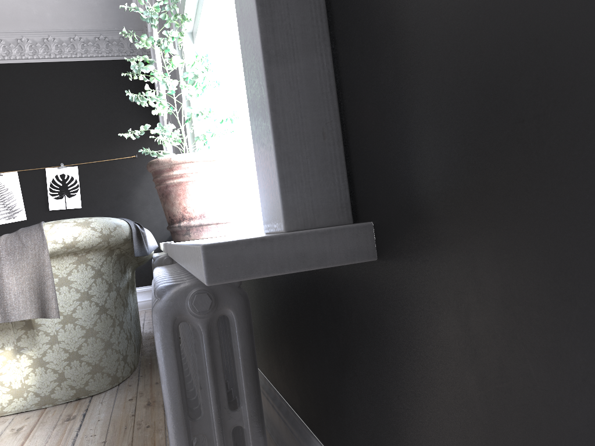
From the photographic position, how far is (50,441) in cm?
258

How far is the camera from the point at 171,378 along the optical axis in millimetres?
1269

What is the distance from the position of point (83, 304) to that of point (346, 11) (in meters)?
2.91

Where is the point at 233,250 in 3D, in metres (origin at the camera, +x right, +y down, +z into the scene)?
(-0.10, 0.03, 0.82)

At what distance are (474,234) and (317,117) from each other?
17.0 inches

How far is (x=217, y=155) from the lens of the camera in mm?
2059

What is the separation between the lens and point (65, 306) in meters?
3.21

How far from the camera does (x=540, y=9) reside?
18.7 inches

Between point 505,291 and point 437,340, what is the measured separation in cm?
18

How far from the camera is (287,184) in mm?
928

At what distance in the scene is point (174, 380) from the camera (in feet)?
4.16

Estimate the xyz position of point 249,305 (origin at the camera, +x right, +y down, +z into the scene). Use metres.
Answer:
(-0.13, 0.19, 1.34)

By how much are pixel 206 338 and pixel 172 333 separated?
0.08 metres

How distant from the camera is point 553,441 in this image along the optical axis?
0.53 meters

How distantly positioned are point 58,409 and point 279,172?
9.30 feet

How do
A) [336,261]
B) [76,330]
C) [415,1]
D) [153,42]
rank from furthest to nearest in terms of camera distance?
1. [76,330]
2. [153,42]
3. [336,261]
4. [415,1]

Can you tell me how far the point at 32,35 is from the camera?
6818 millimetres

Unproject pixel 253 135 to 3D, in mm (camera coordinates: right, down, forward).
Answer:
(-93, -204, 1077)

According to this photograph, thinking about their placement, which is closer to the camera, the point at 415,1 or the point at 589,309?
the point at 589,309

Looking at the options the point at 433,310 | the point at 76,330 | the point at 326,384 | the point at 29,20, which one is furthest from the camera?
the point at 29,20

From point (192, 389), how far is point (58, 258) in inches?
78.5

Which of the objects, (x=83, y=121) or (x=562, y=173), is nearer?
(x=562, y=173)

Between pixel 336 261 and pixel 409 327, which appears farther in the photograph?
pixel 336 261
